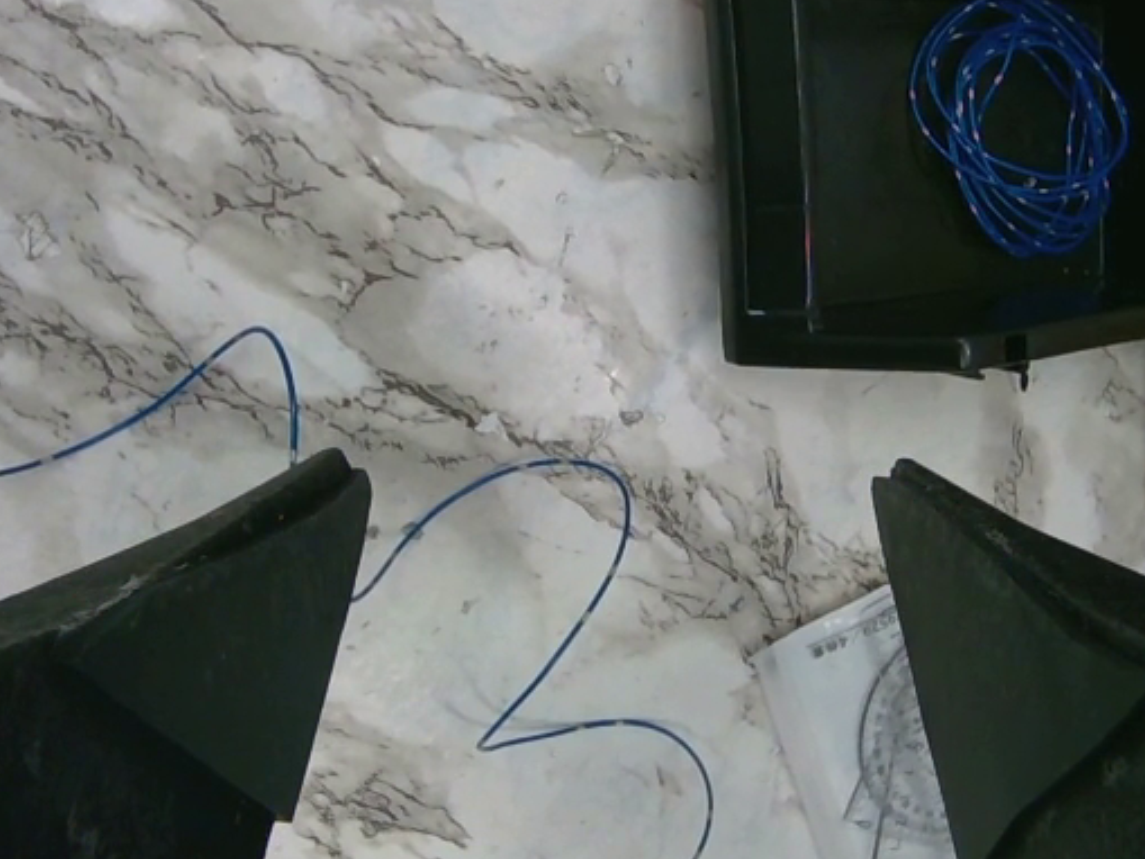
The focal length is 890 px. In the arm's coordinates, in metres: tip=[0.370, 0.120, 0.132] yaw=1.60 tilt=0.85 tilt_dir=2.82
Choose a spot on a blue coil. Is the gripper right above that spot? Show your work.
Blue coil: pixel (1035, 212)
Where the gripper would land: (488, 403)
Error right in the picture ~ 0.188 m
Error up in the picture ~ 0.058 m
Picture right, in the arm's axes = (cos(yaw), sin(yaw)) = (cos(1.60), sin(1.60)) = (-0.029, 1.000)
Picture up, in the arm's axes = (-sin(yaw), cos(yaw)) = (-1.000, -0.029)
Move = error right * picture right + error up * picture up = 0.188 * (-0.029, 1.000) + 0.058 * (-1.000, -0.029) = (-0.063, 0.186) m
Target = tip + move = (0.370, 0.120) + (-0.063, 0.186) = (0.307, 0.306) m
Length of the move = sqrt((-0.063)**2 + 0.186**2) = 0.196 m
Lined up (within 0.02 m)? 0.196 >= 0.02, so no
